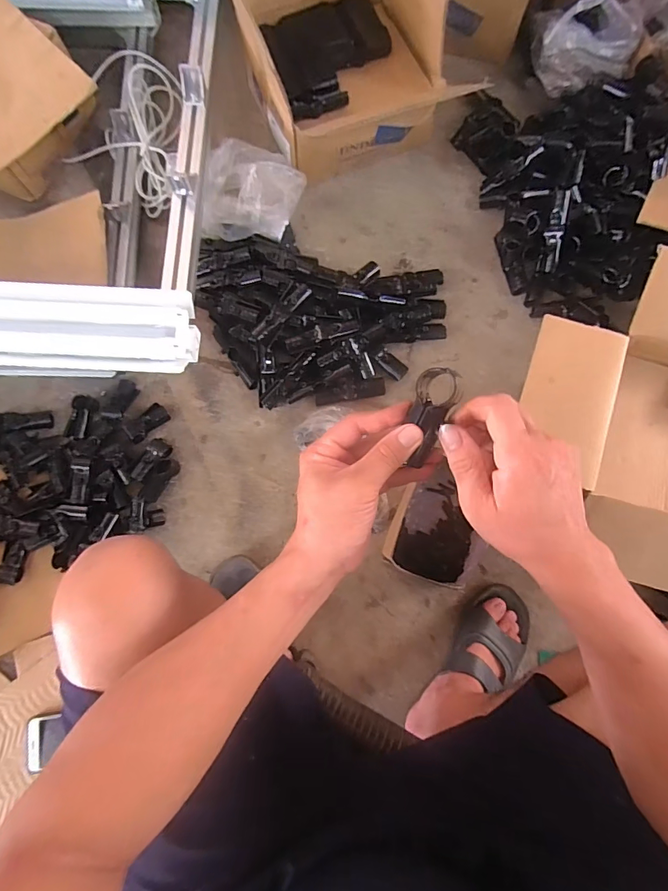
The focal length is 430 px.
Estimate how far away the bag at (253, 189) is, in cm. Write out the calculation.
Edge pixels: (203, 189), (304, 189)
Physical size ≈ 19.1 cm
Size in pixels = 304 - 203 = 101 px
Distance = focal length * physical size / size in pixels = 430 * 19.1 / 101 = 81.3 cm
